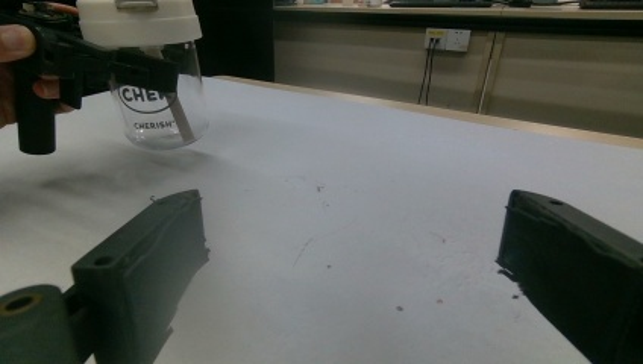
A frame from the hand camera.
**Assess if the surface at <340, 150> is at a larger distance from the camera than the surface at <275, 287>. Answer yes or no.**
Yes.

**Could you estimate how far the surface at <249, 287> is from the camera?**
Around 18.1 centimetres.

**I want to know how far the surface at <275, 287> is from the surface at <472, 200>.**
Around 16.6 centimetres.

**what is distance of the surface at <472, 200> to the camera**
Around 25.4 centimetres.

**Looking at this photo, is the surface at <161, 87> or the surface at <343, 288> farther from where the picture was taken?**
The surface at <161, 87>.

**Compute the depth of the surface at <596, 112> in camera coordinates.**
Around 121.1 centimetres.

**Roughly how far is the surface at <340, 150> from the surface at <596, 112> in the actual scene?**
Around 134.9 centimetres.

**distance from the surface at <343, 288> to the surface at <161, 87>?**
Around 19.7 centimetres.

